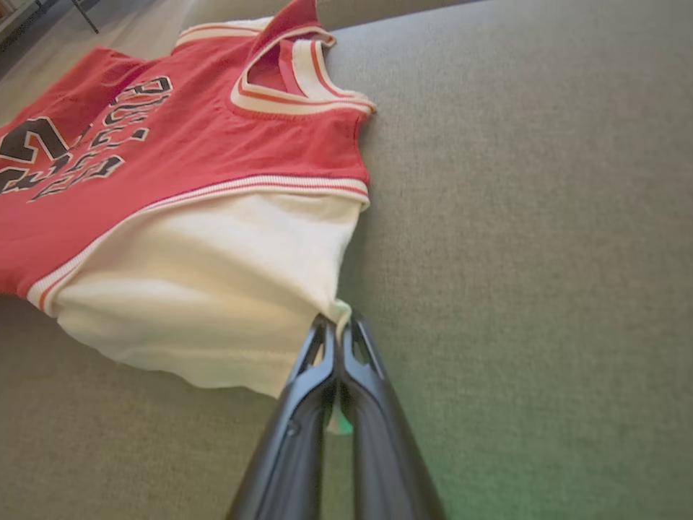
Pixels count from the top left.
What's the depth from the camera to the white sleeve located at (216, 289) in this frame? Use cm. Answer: Roughly 13.4 cm.
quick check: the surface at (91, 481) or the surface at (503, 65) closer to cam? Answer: The surface at (91, 481).
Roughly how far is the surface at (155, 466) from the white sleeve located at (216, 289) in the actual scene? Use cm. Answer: Roughly 8.1 cm.
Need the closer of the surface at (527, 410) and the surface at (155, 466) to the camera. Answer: The surface at (527, 410).
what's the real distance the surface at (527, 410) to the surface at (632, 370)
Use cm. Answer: Roughly 3.8 cm.
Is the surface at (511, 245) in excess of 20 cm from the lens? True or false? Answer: False.
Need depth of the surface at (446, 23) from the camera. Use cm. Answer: Roughly 26.9 cm.
